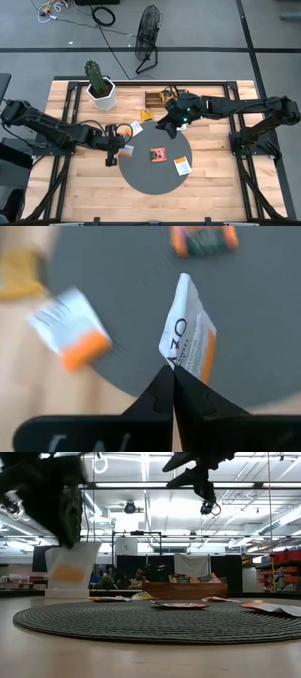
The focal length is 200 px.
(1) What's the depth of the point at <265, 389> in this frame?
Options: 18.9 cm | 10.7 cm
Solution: 18.9 cm
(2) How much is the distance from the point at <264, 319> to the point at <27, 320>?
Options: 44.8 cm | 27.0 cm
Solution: 27.0 cm
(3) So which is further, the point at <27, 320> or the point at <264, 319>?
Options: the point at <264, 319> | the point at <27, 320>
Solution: the point at <27, 320>
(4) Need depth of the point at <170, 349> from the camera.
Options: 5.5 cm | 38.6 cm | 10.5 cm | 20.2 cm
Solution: 10.5 cm
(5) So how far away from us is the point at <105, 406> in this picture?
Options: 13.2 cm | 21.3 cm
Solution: 21.3 cm
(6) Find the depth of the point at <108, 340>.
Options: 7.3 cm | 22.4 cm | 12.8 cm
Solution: 22.4 cm
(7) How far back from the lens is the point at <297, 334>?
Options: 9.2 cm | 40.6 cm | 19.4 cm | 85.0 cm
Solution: 19.4 cm
